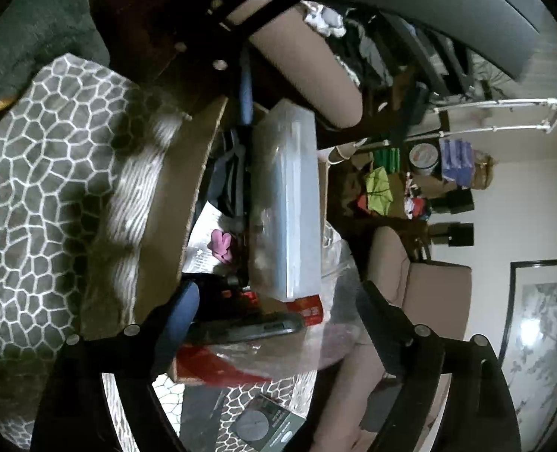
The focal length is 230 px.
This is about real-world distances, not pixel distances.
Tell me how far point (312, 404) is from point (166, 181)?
3.955 ft

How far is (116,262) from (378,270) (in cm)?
105.5

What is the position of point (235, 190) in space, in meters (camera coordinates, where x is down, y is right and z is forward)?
(-0.036, -0.045, 0.232)

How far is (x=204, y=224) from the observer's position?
0.759 ft

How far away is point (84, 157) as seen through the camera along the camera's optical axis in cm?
19.6

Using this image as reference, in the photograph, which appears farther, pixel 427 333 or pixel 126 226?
pixel 126 226

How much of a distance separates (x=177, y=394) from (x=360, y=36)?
1060 millimetres

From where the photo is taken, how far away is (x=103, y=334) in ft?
0.68

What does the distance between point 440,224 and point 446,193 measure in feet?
0.85

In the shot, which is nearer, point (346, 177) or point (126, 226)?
point (126, 226)

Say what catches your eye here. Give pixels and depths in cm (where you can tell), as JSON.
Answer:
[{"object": "red packet", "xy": [218, 366]}, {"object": "translucent plastic case", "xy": [289, 206], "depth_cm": 18.5}, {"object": "small dark box", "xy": [262, 429]}, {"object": "cardboard box", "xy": [165, 212], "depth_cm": 21.3}]

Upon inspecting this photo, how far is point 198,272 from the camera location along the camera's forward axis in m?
0.23

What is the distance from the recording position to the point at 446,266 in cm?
131.6

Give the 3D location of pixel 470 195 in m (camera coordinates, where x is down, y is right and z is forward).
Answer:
(-0.218, 1.420, 1.255)

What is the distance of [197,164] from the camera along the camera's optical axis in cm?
18.4

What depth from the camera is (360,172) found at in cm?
145.5

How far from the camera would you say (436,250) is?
150.5 centimetres

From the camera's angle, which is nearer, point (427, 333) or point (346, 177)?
point (427, 333)
